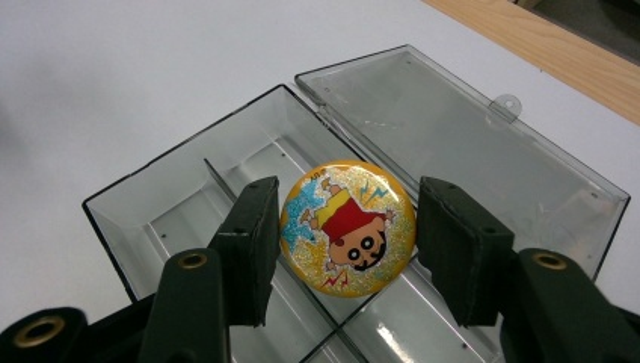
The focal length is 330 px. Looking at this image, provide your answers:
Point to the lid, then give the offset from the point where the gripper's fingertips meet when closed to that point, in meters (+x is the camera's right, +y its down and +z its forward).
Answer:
(470, 144), offset (0.092, -0.034, 0.106)

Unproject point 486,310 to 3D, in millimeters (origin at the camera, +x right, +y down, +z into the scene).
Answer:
(37, 28, 71)

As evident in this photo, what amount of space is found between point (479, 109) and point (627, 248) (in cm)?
11.9

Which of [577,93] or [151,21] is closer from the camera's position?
[577,93]

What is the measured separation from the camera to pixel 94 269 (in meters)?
0.184

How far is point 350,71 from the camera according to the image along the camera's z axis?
22.4 centimetres

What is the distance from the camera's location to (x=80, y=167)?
0.716ft

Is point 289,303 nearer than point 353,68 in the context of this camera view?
Yes

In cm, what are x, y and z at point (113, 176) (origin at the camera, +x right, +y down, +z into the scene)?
(-13.5, -0.4, 21.4)

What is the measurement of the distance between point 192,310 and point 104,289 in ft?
0.535

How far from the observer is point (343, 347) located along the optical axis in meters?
0.159

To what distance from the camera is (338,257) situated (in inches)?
3.51

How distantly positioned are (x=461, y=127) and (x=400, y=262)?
0.166 meters

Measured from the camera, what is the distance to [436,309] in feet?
0.556

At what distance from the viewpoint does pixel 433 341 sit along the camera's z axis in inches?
6.41

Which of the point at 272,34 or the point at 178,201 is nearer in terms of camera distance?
the point at 178,201

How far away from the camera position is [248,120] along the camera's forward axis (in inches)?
7.54

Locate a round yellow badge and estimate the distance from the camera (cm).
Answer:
(347, 227), 8.9 cm
